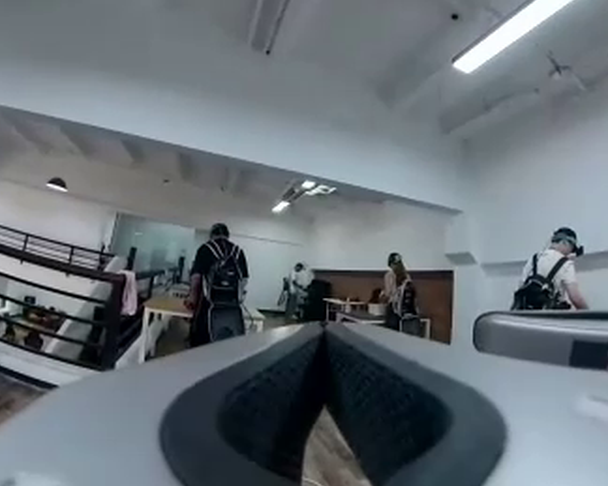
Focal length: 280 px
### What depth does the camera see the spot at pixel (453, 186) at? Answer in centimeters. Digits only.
327.6

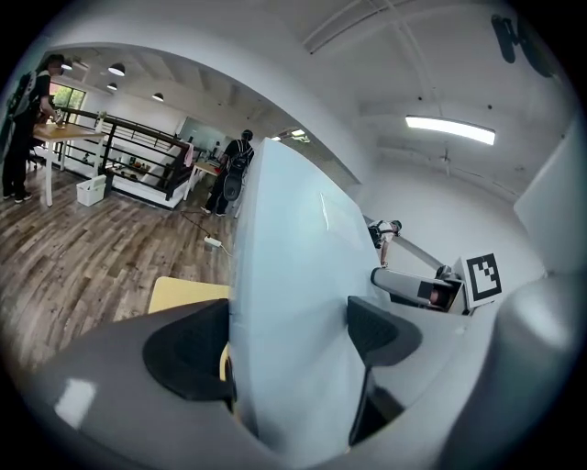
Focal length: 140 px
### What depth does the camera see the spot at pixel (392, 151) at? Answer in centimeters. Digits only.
261.5

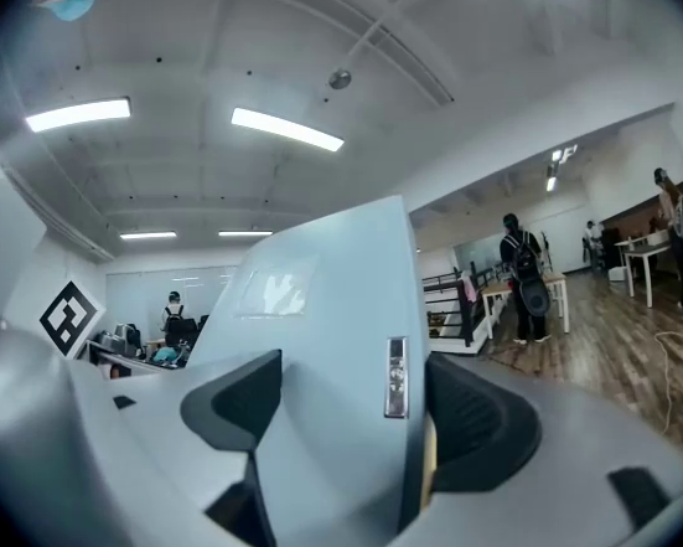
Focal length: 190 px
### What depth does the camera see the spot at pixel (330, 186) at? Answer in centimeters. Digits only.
418.3

